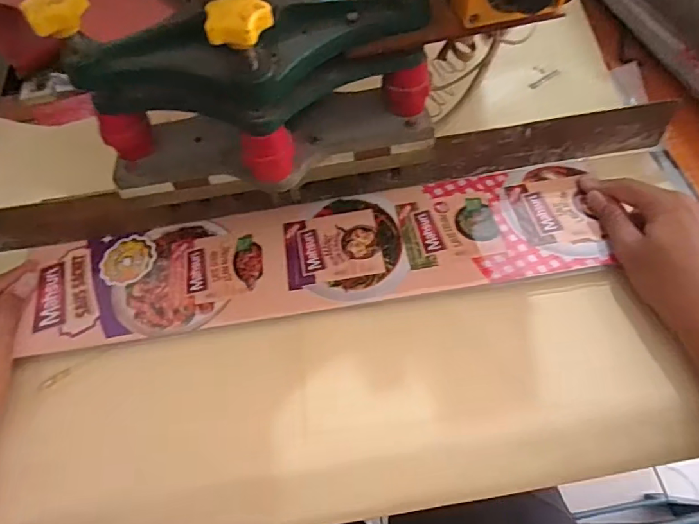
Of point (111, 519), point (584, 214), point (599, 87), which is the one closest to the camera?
point (111, 519)

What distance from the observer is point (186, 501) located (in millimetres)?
375

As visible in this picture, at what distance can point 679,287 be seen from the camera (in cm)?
38.4

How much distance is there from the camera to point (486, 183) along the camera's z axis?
491 millimetres

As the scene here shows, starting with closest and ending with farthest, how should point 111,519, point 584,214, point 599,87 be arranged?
point 111,519, point 584,214, point 599,87

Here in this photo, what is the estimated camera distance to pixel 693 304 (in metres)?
0.378

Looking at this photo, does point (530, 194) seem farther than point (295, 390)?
Yes

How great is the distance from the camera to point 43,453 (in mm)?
387

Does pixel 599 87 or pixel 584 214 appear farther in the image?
pixel 599 87

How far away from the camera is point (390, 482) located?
380mm

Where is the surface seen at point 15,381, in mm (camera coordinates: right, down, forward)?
(-278, 100, 411)

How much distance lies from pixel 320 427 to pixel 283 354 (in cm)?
6.5

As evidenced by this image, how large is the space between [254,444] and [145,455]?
0.086 metres

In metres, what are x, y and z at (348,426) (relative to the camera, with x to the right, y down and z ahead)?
(-0.001, 0.131, 0.395)

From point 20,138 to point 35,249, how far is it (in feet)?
0.477

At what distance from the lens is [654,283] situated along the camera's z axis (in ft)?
1.296

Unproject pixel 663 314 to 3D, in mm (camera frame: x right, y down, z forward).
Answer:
(246, 41, 393)

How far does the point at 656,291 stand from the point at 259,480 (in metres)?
0.342

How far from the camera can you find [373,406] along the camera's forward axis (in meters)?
0.401

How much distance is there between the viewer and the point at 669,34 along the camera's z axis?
0.545 metres

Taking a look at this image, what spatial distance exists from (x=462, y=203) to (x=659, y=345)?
0.201 meters

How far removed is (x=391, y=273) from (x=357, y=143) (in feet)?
0.382

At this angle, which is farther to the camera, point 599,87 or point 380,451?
point 599,87
